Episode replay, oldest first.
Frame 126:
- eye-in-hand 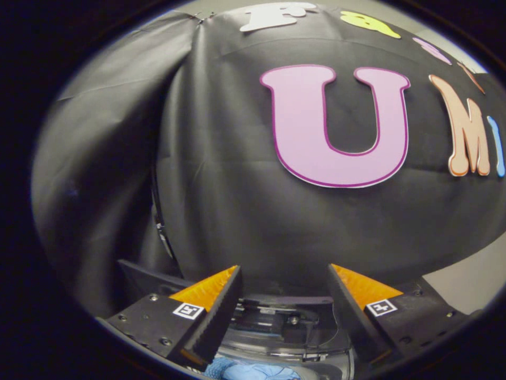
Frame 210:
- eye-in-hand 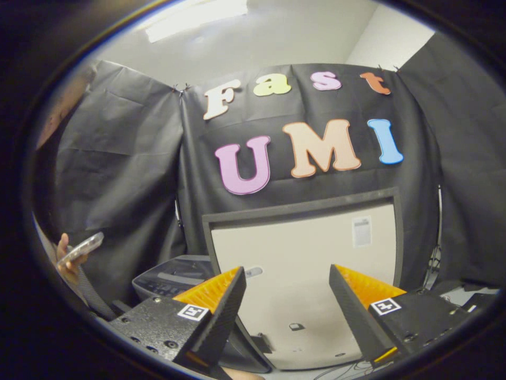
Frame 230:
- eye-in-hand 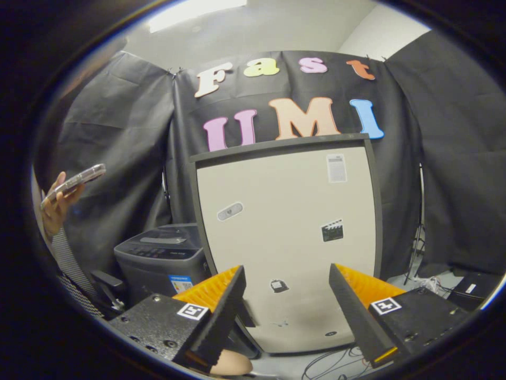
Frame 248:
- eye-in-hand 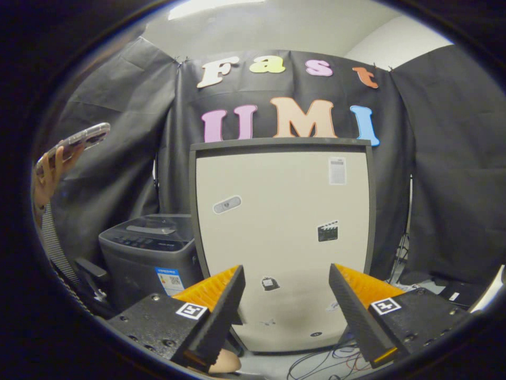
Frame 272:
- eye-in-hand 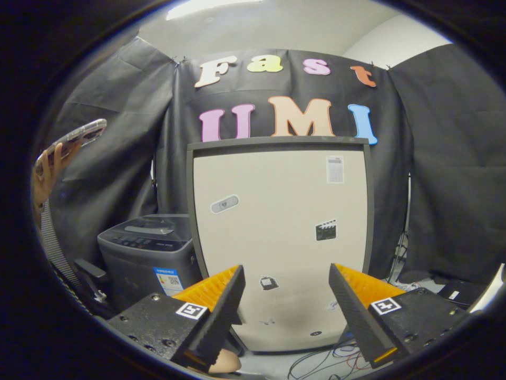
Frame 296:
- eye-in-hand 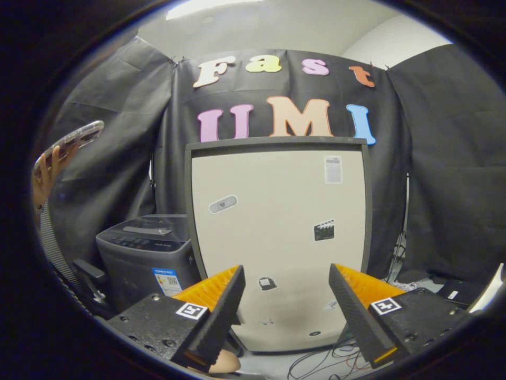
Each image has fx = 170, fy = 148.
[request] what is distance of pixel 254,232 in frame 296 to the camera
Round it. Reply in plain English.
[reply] Its depth is about 12 in.
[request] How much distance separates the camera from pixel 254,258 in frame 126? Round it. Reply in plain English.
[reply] Roughly 14 in from the viewpoint.
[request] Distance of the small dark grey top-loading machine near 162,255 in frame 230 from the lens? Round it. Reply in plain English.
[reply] That's 15 in.
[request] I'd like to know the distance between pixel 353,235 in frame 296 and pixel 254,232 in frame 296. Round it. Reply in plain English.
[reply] Looks like 8 in.
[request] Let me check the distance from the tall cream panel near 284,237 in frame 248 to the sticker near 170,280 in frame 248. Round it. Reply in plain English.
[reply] Estimated: 12 in.
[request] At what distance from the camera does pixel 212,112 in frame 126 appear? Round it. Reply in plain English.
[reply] It's 12 in away.
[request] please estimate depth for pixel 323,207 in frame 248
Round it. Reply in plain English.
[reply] Pixel 323,207 in frame 248 sits about 12 in away.
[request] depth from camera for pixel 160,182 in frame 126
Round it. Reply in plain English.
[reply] Approximately 13 in.
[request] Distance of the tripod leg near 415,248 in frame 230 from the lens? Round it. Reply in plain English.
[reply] That's 26 in.
